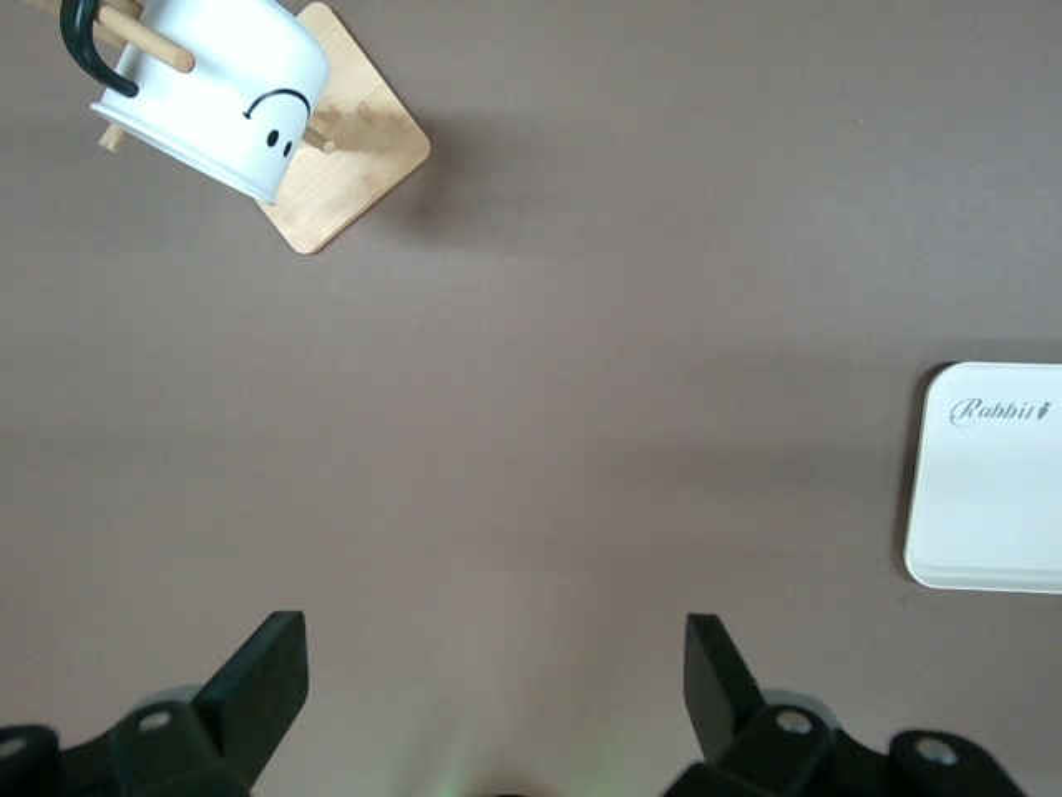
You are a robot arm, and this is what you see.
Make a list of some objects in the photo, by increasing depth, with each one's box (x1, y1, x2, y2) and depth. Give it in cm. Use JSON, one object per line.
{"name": "white mug", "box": [61, 0, 329, 204], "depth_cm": 31.7}
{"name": "wooden mug rack", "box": [96, 0, 430, 254], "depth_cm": 58.1}
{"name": "white rectangular box", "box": [904, 362, 1062, 593], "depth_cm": 61.0}

